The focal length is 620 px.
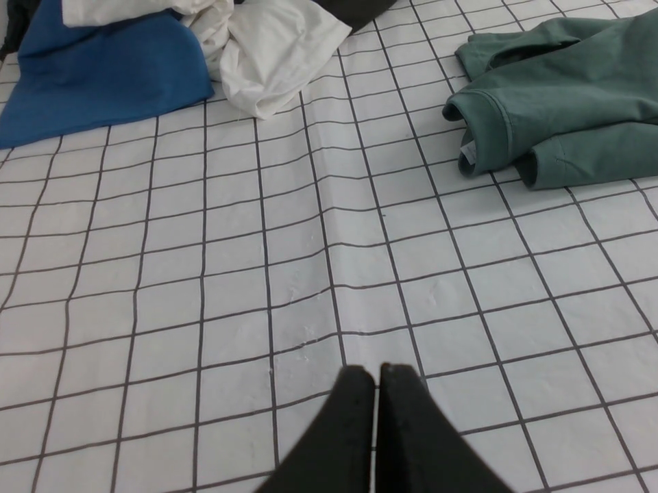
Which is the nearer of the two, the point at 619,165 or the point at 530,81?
the point at 619,165

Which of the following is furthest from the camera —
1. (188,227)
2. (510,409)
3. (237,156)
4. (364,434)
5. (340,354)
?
(237,156)

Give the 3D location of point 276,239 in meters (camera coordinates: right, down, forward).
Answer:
(-0.040, -0.006, 0.481)

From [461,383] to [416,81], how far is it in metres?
0.34

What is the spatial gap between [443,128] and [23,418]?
390 mm

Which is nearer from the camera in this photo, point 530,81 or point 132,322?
point 132,322

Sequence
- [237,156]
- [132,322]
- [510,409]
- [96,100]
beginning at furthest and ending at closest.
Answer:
[96,100]
[237,156]
[132,322]
[510,409]

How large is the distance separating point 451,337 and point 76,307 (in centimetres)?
27.1

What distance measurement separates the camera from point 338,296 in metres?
0.42

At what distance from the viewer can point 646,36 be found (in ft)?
1.72

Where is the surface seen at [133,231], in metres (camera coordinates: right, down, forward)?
(-0.158, -0.012, 0.514)

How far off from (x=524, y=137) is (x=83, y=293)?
13.63 inches

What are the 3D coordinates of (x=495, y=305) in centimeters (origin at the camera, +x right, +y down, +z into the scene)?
(11.0, 3.9, 40.3)

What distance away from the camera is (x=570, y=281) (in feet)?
1.33

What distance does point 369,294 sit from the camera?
42.7 centimetres

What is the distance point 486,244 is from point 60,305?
0.31m

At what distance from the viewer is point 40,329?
1.481 feet

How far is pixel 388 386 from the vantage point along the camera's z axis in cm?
10.3

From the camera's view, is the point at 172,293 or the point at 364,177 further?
the point at 364,177

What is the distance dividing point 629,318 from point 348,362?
0.18 metres

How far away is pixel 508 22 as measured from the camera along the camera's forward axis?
0.65m

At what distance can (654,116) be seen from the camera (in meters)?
0.46

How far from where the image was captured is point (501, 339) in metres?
0.38
